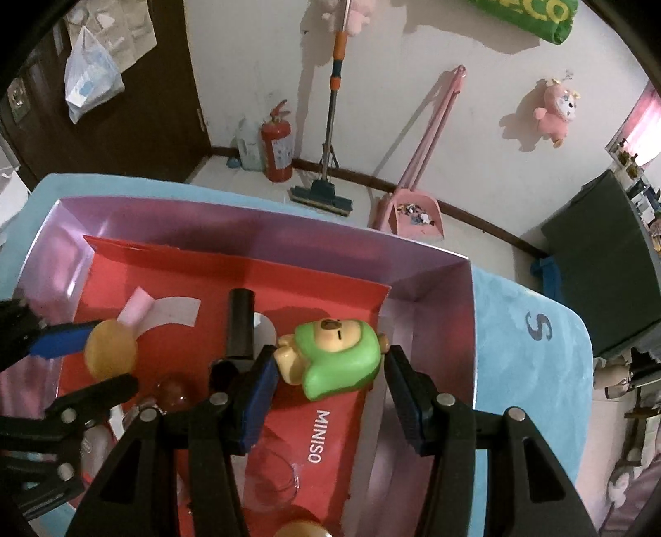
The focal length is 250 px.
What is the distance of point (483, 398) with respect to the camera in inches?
6.00

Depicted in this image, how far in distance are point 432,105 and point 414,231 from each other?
562 millimetres

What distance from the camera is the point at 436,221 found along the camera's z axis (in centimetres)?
108.0

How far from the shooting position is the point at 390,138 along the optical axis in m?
0.884

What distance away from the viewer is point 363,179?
1.122 metres

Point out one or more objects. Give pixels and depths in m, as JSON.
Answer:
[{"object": "blue table", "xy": [533, 364], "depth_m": 0.165}, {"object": "fire extinguisher", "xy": [277, 147], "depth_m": 0.935}, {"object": "red bag", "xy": [231, 285], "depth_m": 0.162}]

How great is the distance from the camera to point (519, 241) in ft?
3.606

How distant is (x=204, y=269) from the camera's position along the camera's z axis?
0.508 ft

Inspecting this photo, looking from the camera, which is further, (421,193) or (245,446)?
(421,193)

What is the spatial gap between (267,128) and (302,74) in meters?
0.272

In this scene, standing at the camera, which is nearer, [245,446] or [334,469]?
[245,446]

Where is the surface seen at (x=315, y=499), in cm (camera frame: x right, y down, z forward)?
(-1.0, 13.3, 11.7)

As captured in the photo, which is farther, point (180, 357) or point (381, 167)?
point (381, 167)

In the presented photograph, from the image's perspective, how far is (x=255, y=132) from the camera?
36.34 inches

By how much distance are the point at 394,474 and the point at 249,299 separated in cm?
14.4

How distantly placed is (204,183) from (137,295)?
120.8cm

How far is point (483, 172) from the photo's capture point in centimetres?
85.8

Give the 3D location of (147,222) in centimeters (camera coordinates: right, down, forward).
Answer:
(-11.9, -4.2, 12.9)
